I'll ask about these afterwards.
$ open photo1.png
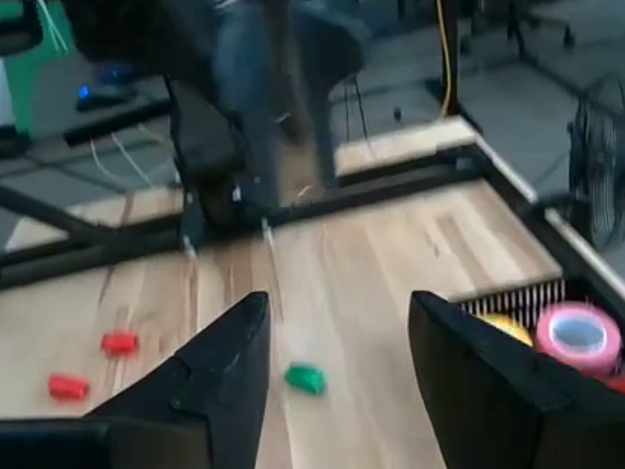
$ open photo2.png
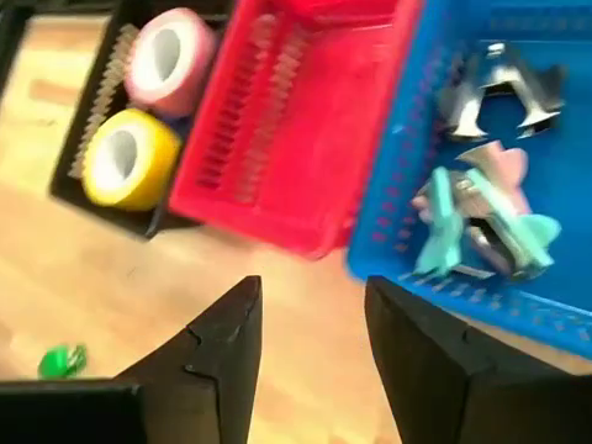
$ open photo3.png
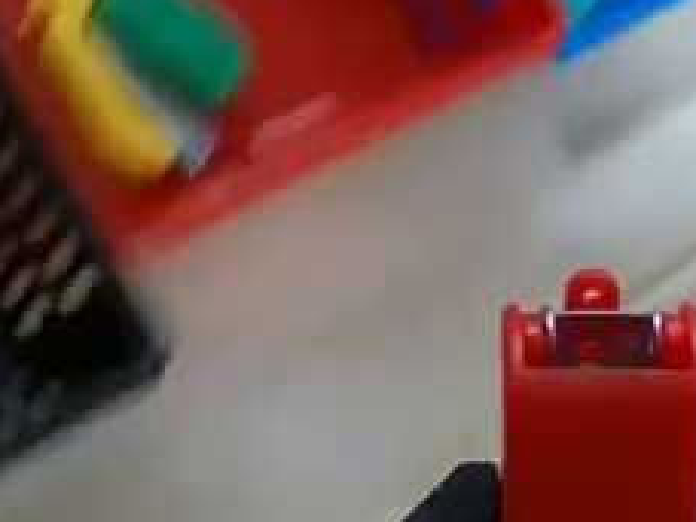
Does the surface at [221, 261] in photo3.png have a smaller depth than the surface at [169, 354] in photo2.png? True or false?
False

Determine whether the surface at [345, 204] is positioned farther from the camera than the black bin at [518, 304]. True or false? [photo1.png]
True

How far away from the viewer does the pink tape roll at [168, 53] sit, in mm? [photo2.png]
258 millimeters

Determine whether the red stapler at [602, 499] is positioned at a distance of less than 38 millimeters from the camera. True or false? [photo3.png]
False

